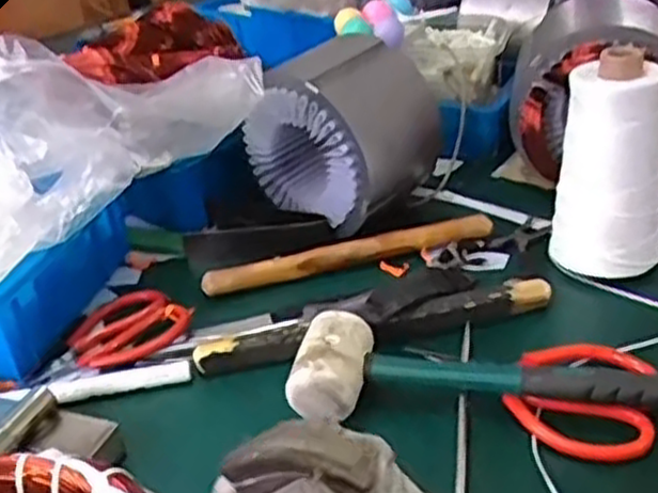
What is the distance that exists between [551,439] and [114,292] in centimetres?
38.1

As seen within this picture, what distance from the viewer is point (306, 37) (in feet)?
3.23

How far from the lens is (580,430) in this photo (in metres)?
0.51

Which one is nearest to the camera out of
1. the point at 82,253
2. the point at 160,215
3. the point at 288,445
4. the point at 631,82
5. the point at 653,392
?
the point at 288,445

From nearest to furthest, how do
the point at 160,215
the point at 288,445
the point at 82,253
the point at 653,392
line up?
1. the point at 288,445
2. the point at 653,392
3. the point at 82,253
4. the point at 160,215

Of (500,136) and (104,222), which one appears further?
(500,136)

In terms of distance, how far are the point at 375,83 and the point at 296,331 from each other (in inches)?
9.64

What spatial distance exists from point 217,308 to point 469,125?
0.29 metres

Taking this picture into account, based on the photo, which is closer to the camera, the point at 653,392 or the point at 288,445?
the point at 288,445

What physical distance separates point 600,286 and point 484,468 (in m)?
0.21

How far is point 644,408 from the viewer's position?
1.625 feet

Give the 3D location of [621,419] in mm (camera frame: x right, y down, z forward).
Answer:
(184, 109, 509)

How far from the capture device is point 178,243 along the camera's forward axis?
27.76 inches

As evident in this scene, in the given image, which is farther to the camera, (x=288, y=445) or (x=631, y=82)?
(x=631, y=82)

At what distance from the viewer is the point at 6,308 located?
56.2 cm

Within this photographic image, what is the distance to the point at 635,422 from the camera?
1.651 feet

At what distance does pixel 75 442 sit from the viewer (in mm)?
503

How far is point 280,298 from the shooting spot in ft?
2.21

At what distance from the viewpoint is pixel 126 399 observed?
57.4 centimetres

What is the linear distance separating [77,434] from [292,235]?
257 millimetres

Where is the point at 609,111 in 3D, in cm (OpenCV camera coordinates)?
(20.1, -9.7, 58.2)

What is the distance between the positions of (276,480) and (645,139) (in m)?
0.45

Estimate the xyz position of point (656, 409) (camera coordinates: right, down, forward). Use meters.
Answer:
(0.198, 0.099, 0.491)
